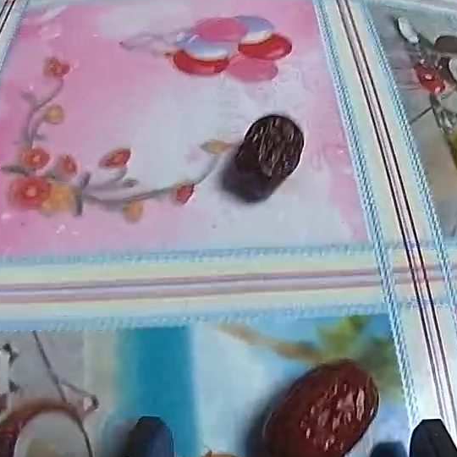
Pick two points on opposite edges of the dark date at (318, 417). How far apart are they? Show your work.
Physical size ≈ 2.0 cm
Edges: (287, 392), (352, 446)
Size in pixels = √((352 − 287)² + (446 − 392)²) = 85 px
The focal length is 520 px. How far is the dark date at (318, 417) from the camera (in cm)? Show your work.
Depth = focal length × physical size ÷ size in pixels = 520 × 2.0 ÷ 85 = 12.2 cm
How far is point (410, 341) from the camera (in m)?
0.142
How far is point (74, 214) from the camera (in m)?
0.143
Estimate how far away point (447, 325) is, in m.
0.146
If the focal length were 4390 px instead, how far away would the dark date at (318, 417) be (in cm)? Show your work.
Depth = focal length × physical size ÷ size in pixels = 4390 × 2.0 ÷ 85 = 103.3 cm
